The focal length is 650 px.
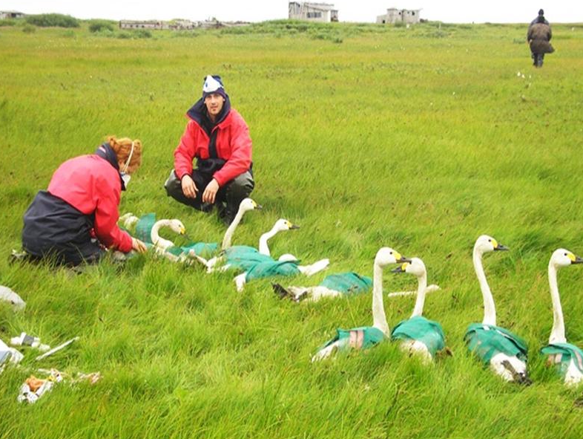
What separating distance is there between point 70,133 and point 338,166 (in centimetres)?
434

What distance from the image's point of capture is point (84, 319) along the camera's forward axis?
173 inches

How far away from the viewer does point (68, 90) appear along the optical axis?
49.4ft

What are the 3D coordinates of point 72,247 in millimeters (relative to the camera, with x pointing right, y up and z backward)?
(-1736, -223, -5151)

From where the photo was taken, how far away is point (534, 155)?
377 inches

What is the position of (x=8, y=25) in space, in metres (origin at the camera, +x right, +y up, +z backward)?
(-26.66, 18.24, -61.24)

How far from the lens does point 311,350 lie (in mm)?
3915

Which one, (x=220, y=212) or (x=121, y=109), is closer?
(x=220, y=212)

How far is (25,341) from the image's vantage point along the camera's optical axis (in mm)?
3888

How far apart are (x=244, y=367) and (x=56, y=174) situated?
2.53 m

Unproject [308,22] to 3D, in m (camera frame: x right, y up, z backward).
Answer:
(1.84, 20.75, -68.51)

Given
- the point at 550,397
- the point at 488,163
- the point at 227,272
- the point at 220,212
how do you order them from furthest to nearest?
the point at 488,163 → the point at 220,212 → the point at 227,272 → the point at 550,397

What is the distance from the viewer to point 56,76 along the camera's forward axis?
18.2 metres

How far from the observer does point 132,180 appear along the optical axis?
809 cm

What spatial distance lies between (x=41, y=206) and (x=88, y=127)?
5797 millimetres

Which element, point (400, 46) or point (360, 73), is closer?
point (360, 73)

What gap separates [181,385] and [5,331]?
140cm

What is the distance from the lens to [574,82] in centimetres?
1695

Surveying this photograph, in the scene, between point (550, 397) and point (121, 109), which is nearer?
point (550, 397)

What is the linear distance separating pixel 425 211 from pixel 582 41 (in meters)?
35.1

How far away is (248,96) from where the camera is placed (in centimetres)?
1505

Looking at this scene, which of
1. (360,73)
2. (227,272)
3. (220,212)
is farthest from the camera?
(360,73)

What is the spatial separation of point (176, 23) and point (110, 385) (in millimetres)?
77758
